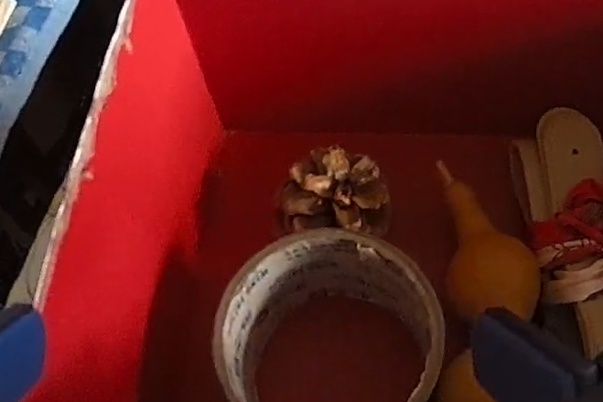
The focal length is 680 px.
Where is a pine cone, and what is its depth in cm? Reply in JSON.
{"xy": [336, 188], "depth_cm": 28.8}
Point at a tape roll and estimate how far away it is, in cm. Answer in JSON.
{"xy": [327, 248], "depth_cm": 26.2}
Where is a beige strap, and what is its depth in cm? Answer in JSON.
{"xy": [569, 151], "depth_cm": 28.8}
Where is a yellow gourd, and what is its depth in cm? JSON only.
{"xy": [487, 263], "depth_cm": 26.3}
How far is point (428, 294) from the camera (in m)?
0.233
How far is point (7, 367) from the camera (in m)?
0.119
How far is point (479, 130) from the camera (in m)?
0.333
